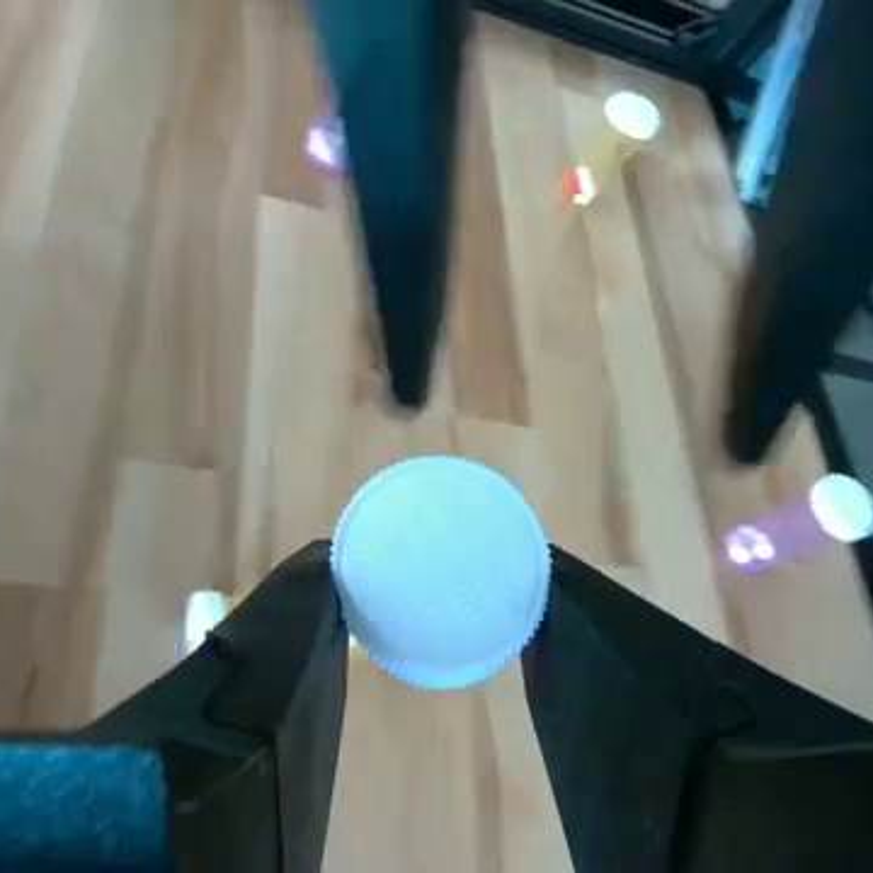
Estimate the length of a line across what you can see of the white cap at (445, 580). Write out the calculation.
Real span ~ 2.7 cm
Edges: (414, 459), (473, 685)
Span in pixels = sqrt((473 - 414)**2 + (685 - 459)**2) = 234 px
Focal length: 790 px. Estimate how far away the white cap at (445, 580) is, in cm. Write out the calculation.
Depth = focal length * real span / span in pixels = 790 * 2.7 / 234 = 9.1 cm
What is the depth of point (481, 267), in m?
0.398
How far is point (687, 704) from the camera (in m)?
0.063
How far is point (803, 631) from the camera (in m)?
0.372
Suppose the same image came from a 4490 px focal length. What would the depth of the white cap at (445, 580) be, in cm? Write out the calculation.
Depth = focal length * real span / span in pixels = 4490 * 2.7 / 234 = 51.8 cm
